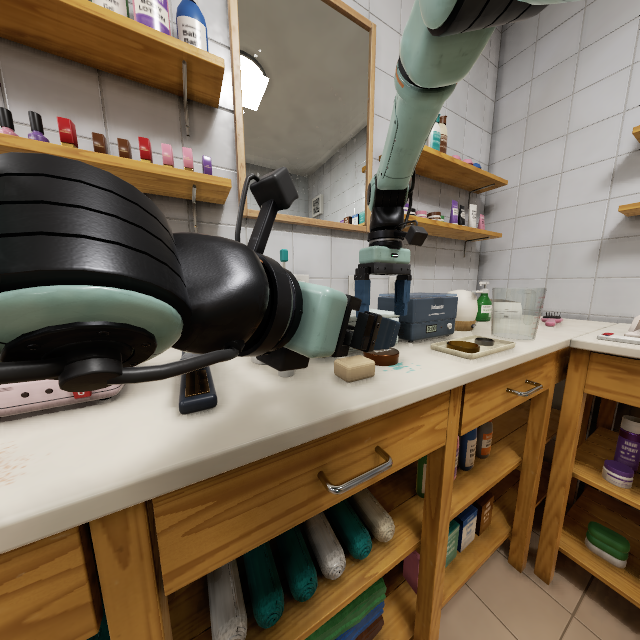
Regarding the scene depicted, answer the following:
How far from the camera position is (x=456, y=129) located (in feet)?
3.692

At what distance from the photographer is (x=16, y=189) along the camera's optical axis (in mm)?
68

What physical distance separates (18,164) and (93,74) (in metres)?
0.794

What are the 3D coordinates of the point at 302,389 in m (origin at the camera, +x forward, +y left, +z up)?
(0.356, 0.027, -0.106)

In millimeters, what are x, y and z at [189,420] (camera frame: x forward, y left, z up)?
(276, 155, -119)

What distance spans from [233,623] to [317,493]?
0.977 feet

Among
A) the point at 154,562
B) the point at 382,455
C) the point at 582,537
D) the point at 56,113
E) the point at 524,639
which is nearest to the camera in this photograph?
the point at 154,562

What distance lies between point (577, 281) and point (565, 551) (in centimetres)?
102.1

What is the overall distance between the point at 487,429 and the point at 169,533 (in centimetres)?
90.2

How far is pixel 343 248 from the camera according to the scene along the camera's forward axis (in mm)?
904

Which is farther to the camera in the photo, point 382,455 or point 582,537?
point 582,537

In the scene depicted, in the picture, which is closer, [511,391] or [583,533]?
[511,391]

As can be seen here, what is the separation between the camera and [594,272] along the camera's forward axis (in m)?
0.983

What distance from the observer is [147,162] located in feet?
1.585

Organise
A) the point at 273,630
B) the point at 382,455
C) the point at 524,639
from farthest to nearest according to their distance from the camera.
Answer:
1. the point at 524,639
2. the point at 273,630
3. the point at 382,455

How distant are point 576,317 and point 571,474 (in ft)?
2.245

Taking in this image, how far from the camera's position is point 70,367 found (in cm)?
7.2

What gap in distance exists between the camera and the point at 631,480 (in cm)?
66.9

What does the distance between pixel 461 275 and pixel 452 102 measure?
815 millimetres

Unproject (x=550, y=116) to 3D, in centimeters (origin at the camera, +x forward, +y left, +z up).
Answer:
(106.1, -105.0, 92.7)

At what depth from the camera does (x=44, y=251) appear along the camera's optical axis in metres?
0.061

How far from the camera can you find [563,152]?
3.394ft
